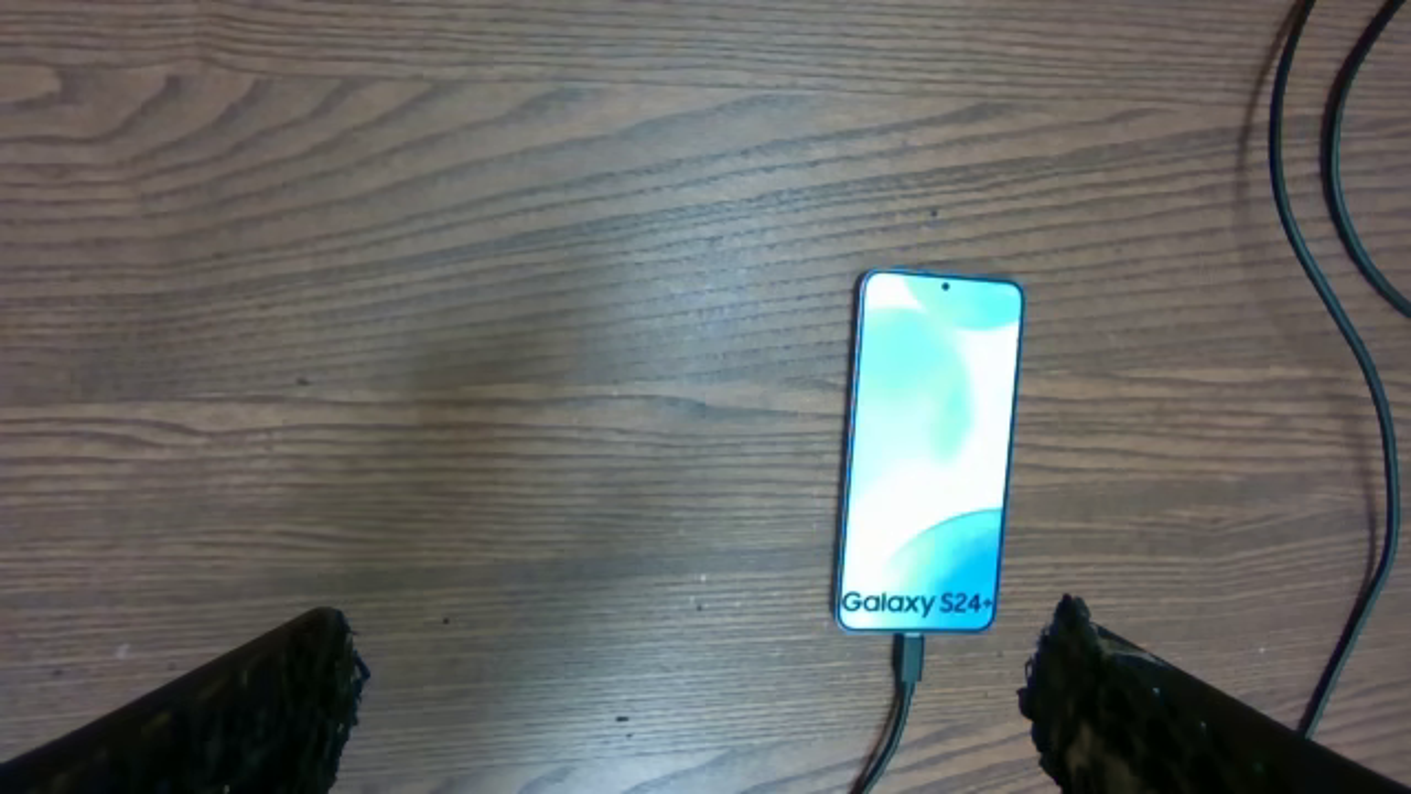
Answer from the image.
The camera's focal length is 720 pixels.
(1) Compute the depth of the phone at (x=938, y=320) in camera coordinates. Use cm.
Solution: 30.7 cm.
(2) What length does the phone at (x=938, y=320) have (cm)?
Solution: 15.5 cm.
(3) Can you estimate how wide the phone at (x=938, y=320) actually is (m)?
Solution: 0.074 m.
